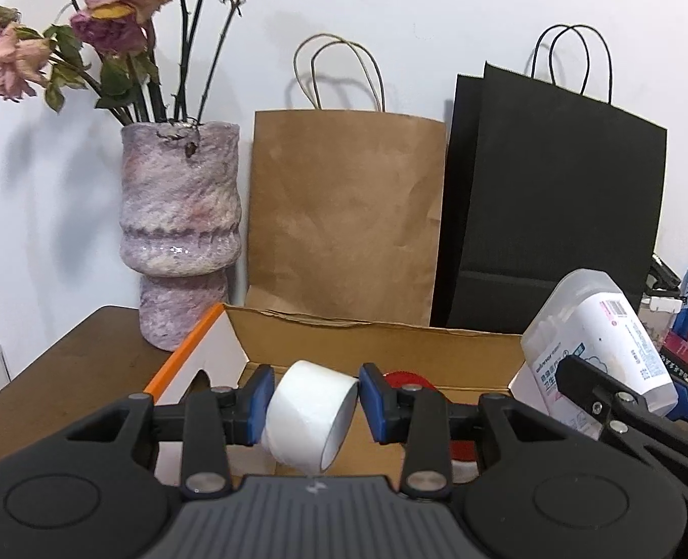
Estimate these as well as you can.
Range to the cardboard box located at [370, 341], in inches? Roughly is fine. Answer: Around 14 in.
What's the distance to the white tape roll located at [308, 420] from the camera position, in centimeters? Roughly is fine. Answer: 12 cm, roughly.
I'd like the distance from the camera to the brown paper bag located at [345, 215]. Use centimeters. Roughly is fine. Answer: 37 cm, roughly.
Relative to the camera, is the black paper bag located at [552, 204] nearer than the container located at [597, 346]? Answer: no
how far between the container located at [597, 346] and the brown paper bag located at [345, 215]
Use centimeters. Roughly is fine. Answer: About 28 cm apart.
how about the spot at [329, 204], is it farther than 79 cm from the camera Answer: no
